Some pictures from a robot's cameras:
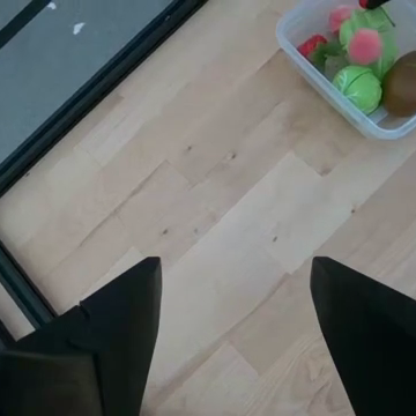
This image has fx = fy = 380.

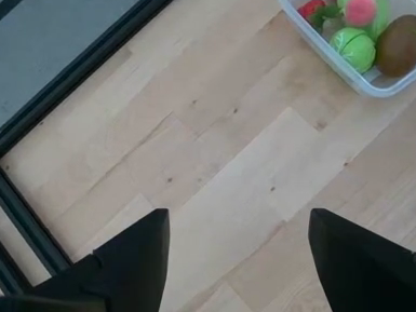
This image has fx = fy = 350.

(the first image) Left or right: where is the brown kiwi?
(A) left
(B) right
(B) right
